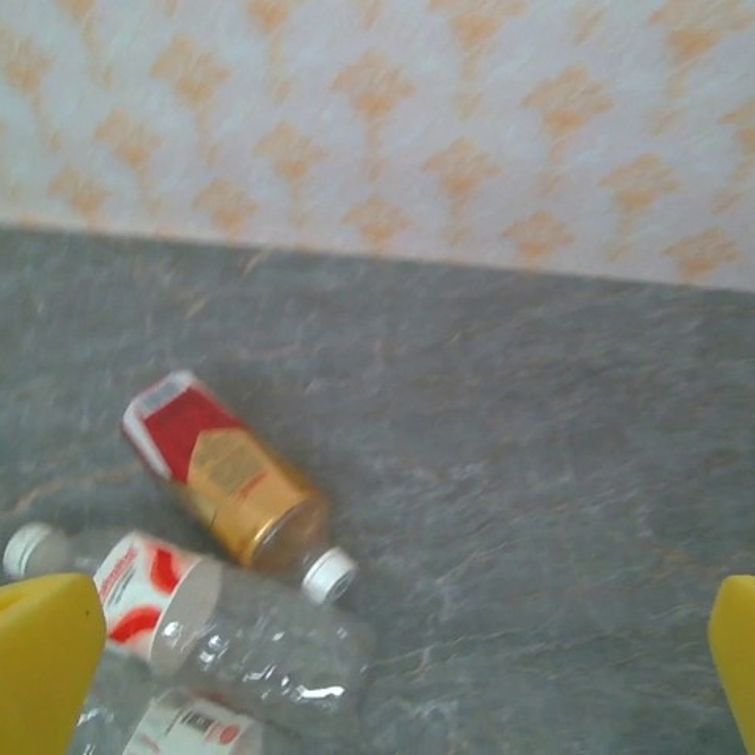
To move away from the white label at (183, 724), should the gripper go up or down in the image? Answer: up
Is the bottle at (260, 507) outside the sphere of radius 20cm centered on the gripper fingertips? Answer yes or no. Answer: yes
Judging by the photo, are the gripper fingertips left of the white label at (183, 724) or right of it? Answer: right
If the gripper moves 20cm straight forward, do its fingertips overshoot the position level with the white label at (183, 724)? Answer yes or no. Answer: yes
